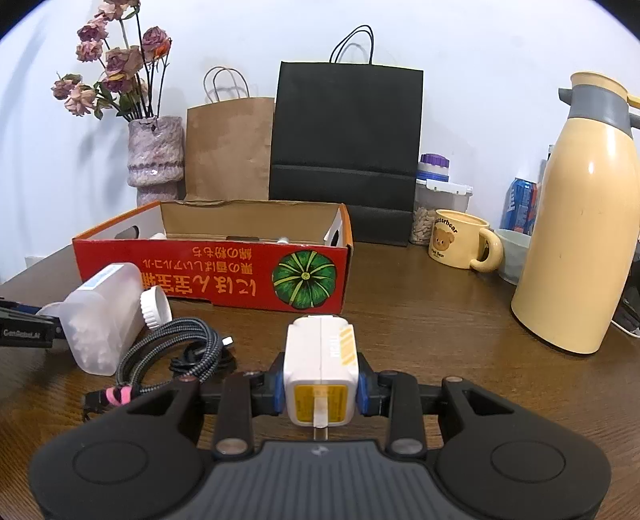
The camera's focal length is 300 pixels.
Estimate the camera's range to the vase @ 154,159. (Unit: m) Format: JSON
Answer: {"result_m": 0.493}
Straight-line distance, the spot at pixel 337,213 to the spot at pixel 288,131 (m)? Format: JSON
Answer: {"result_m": 0.174}
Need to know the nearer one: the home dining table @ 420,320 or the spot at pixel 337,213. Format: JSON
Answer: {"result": "home dining table @ 420,320"}
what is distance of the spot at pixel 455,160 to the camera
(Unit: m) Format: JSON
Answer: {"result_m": 0.546}
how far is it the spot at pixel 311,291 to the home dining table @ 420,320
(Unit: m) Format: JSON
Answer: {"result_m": 0.116}
